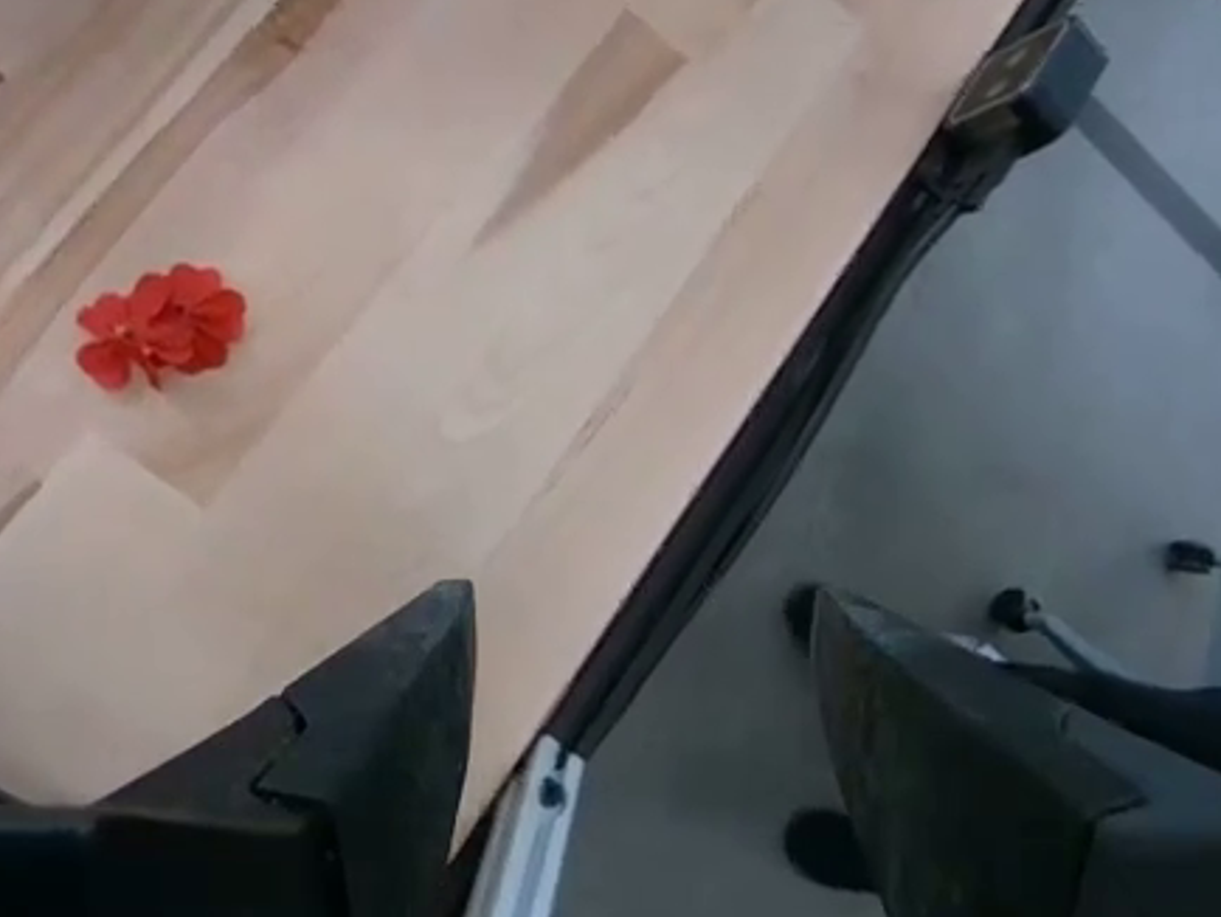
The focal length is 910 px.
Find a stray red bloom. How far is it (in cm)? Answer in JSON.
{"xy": [170, 324], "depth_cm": 29.3}
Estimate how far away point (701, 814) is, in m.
1.235
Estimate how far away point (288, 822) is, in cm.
5.6
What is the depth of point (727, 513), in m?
0.361
